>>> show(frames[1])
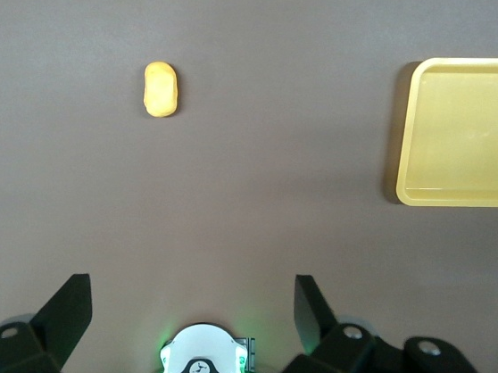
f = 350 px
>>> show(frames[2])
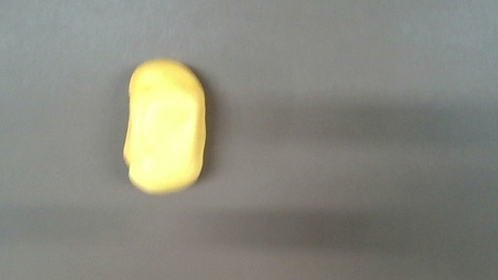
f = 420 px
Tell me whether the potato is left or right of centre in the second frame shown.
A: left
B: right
A: left
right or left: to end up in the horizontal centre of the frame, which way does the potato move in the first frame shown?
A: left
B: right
B: right
